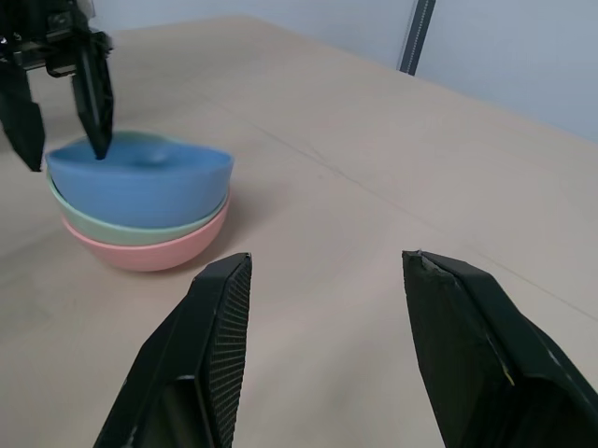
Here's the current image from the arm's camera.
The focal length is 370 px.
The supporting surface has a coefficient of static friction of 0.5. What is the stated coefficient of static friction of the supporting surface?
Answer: The stated coefficient of static friction is 0.5.
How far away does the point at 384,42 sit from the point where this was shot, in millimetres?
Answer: I'd say 890 mm.
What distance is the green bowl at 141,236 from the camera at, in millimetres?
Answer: Around 257 mm.
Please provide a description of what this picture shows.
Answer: The picture shows dark gripper fingers in the foreground and another dark gripper at the left beside a stack of blue, green and pink bowls on a pale table.
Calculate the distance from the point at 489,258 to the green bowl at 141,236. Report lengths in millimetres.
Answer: It comes to 320 mm.
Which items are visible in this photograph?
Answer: A blue bowl, a green bowl, a pink bowl, dark gripper fingers and a pale tabletop are visible.
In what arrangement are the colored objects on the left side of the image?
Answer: They are stacked one inside another.
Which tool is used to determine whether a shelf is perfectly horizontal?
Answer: A spirit level
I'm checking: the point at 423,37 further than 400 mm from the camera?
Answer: Yep.
